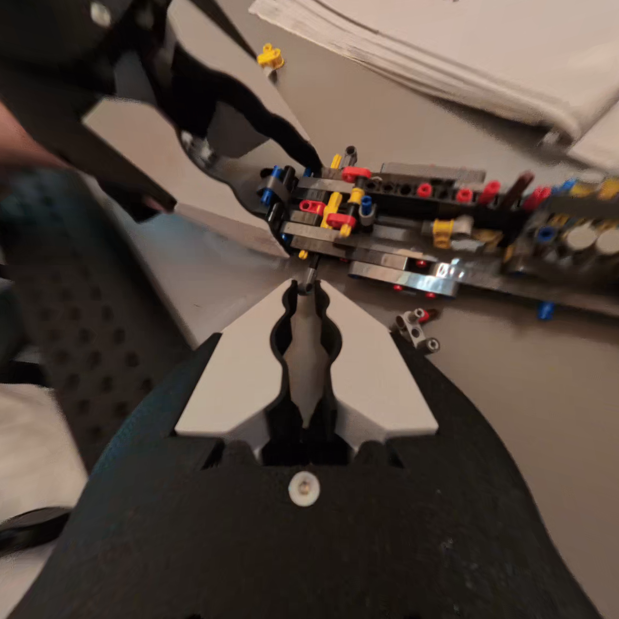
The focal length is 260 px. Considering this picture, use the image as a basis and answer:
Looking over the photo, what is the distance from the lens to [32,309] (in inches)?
7.94

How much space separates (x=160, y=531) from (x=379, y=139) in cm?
20.7

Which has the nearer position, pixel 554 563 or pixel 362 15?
pixel 554 563

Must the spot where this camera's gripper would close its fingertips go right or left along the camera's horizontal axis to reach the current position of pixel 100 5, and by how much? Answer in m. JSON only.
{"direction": "left", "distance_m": 0.077}

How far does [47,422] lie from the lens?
7.95 inches

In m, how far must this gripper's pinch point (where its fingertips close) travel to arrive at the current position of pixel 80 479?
0.21

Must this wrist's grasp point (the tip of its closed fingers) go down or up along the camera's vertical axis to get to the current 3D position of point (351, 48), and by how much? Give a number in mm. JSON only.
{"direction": "up", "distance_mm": 170}

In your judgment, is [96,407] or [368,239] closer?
[368,239]

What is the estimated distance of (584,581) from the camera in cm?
11.1

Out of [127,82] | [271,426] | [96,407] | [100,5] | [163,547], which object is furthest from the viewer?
[96,407]

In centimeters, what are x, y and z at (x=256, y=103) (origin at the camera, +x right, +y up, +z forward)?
(-2.8, 10.8, 13.6)

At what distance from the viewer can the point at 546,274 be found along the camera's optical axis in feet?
0.37

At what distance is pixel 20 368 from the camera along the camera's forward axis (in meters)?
0.30

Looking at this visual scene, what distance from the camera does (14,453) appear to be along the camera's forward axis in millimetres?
179

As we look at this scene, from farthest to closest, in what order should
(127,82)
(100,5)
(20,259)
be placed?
(20,259) → (127,82) → (100,5)

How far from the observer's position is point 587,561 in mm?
112

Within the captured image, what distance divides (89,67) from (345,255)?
0.428 feet

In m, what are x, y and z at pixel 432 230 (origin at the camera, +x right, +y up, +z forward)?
(0.061, 0.040, 0.129)

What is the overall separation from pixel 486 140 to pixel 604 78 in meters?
0.05

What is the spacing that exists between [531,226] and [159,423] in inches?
5.90

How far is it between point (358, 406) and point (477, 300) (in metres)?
0.11

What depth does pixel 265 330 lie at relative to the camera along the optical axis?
0.315 feet

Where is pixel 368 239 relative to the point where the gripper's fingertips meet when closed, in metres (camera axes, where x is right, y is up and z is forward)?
(0.034, 0.024, -0.007)

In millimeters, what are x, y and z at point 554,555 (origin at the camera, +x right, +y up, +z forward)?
(42, -42, 45)

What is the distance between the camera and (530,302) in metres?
0.13

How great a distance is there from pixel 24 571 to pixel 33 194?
0.28 meters
